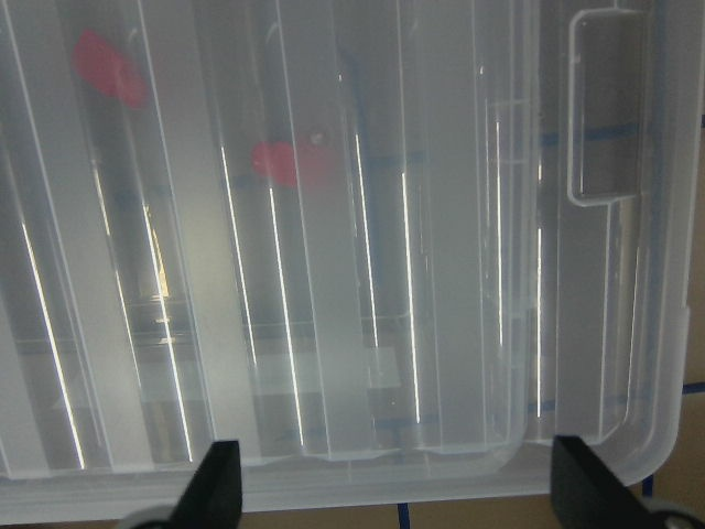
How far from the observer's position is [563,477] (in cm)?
13.7

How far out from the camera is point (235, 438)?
0.376m

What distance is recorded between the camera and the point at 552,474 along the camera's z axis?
146 millimetres

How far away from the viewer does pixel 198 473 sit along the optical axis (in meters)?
0.126

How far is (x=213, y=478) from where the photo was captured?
12.2 cm

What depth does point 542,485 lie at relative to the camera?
342mm

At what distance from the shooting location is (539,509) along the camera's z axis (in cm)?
49.6
